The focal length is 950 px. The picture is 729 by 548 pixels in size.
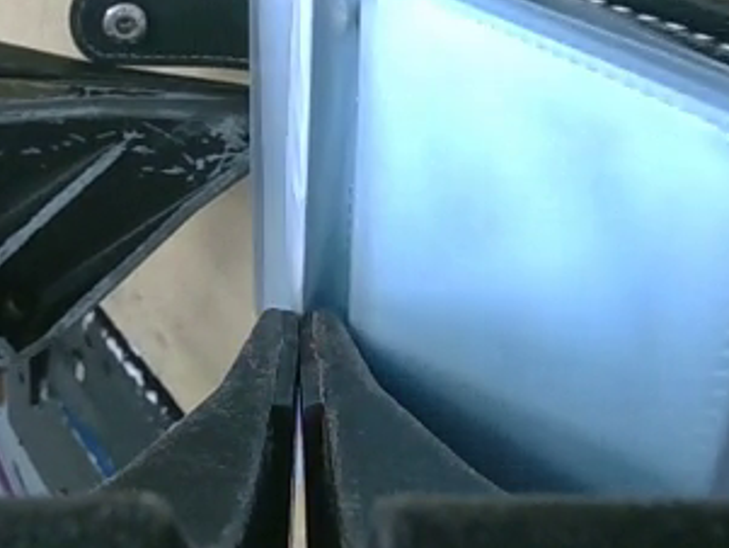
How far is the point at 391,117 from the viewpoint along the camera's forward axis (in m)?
0.124

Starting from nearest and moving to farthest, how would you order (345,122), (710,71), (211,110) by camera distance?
1. (710,71)
2. (345,122)
3. (211,110)

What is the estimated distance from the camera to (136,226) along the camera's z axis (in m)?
0.211

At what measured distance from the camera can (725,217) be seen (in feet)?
0.321

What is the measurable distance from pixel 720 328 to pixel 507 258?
26 millimetres

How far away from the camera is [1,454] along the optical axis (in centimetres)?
50.7

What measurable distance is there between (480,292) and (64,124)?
10.9 cm

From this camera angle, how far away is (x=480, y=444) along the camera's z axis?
0.423ft

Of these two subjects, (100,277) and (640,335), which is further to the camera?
(100,277)

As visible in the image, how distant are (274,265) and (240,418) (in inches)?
2.54

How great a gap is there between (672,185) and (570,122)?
0.51 inches

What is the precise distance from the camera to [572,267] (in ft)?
0.369

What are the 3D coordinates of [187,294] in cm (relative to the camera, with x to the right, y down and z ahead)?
(-5.4, 0.6, 28.9)

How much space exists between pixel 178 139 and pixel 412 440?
0.126 meters

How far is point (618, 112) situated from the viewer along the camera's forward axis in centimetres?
10.2

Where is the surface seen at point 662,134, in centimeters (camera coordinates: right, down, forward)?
(3.1, -1.5, 10.0)

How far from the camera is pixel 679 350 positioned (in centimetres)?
10.7

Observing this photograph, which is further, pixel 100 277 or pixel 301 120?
pixel 100 277

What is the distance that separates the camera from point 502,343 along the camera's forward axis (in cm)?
12.2

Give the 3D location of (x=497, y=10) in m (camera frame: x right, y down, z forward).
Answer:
(0.015, -0.030, 0.108)

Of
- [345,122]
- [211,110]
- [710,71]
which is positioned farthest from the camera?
[211,110]

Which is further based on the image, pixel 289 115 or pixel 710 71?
pixel 289 115
